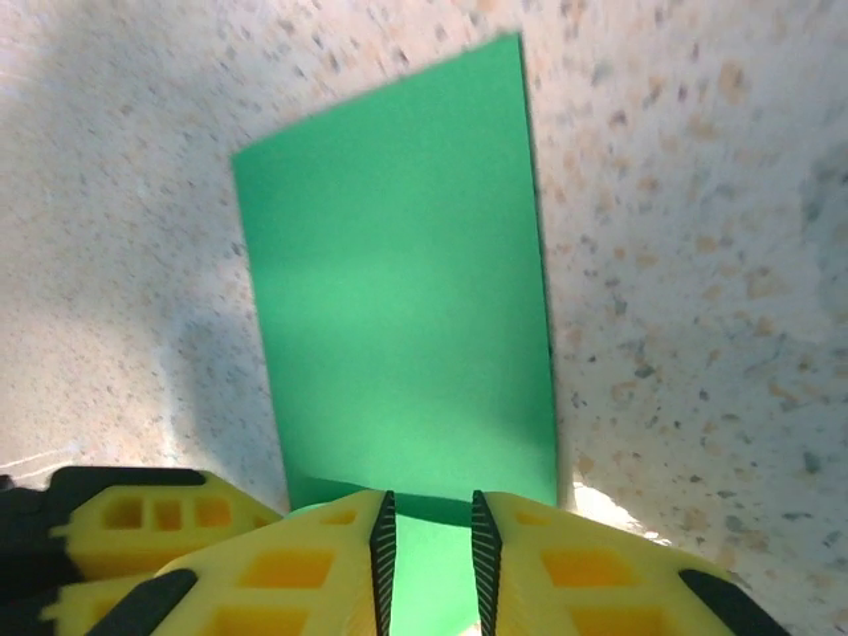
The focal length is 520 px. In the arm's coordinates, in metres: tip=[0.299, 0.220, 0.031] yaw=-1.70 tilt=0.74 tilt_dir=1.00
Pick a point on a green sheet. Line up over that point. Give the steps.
Green sheet: at (390, 206)
Where the gripper would land: (505, 470)
Offset right in the picture ≈ -0.031 m
Offset up in the picture ≈ 0.057 m
Picture right, in the arm's axes = (cos(yaw), sin(yaw)) = (cos(-1.70), sin(-1.70)) = (-0.129, -0.992)
Picture up, in the arm's axes = (-sin(yaw), cos(yaw)) = (0.992, -0.129)
Move = offset right · picture right + offset up · picture up = -0.031 · (-0.129, -0.992) + 0.057 · (0.992, -0.129) = (0.061, 0.023) m
New position = tip + move = (0.299, 0.220) + (0.061, 0.023) = (0.360, 0.243) m
Length of the move = √(0.061² + 0.023²) = 0.065 m
Lined up to begin with (within 0.02 m)? 0.065 ≥ 0.02, so no
